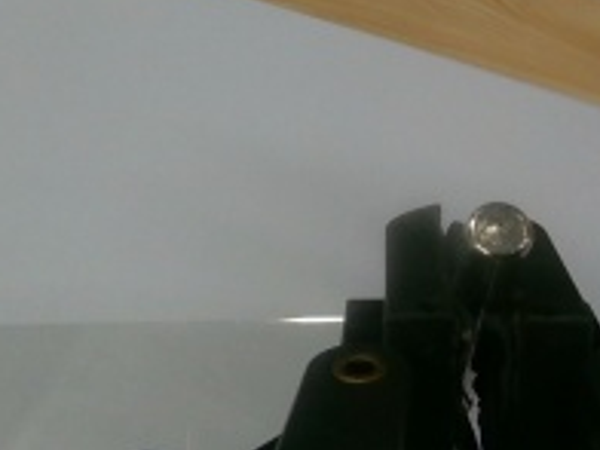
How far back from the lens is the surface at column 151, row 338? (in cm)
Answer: 20.7 centimetres.
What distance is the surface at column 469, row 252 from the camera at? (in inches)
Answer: 3.4 inches.
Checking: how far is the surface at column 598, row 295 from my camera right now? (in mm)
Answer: 186 millimetres.
